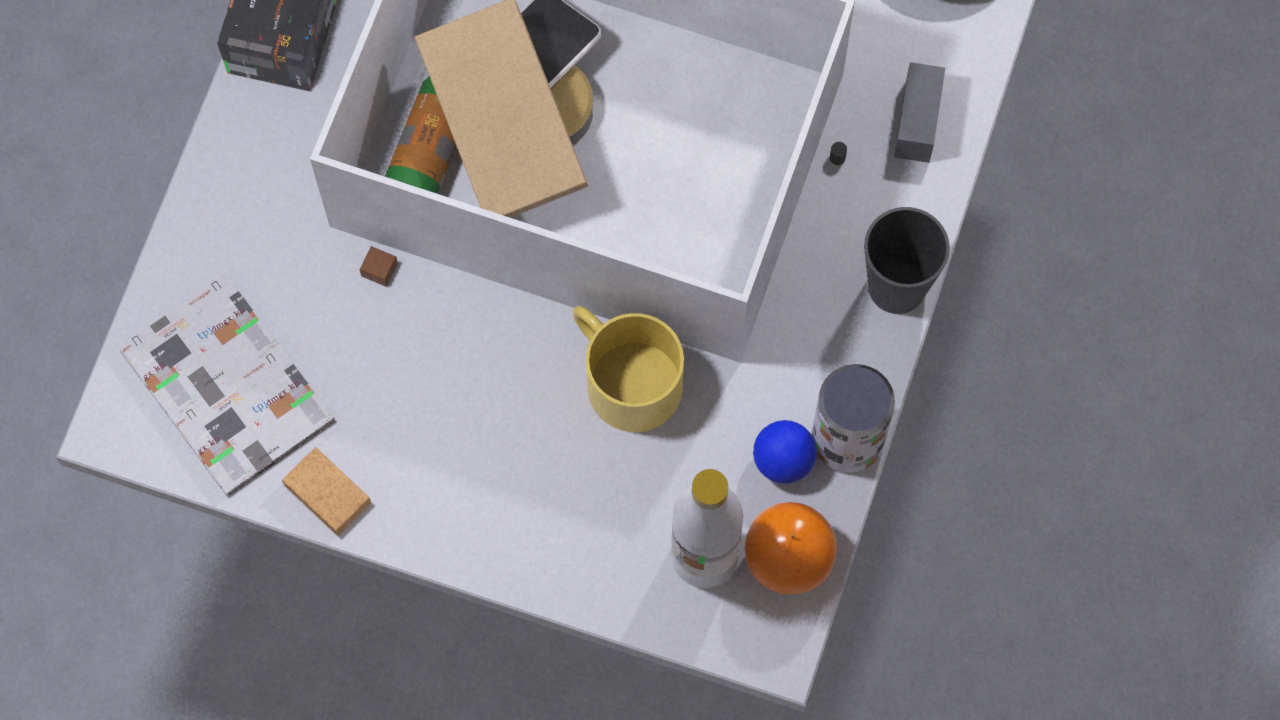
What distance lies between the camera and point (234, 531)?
3.455 meters

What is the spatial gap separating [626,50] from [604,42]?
0.022 metres

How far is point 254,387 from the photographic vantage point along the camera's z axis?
2680mm

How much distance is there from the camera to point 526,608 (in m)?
2.630

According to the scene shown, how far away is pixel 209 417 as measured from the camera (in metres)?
2.672

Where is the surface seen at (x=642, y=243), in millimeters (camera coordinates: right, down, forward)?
(2, -107, 2731)

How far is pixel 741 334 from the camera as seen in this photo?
262.2cm

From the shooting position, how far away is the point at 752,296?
2578mm

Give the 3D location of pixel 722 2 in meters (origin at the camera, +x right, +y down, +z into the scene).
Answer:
(0.075, -0.326, 2.711)

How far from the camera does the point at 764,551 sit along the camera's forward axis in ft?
8.451

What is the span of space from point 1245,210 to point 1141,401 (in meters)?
0.277

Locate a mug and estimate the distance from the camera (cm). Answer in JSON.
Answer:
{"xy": [632, 369], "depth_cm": 269.3}

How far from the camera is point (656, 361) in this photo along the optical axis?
2.695 metres

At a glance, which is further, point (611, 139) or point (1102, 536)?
point (1102, 536)

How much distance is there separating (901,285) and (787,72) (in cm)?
28.4

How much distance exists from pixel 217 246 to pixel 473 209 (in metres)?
0.300

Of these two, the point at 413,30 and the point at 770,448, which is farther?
the point at 413,30

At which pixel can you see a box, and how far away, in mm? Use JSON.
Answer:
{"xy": [326, 491], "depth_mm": 2642}

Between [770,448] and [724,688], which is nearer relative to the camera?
[770,448]
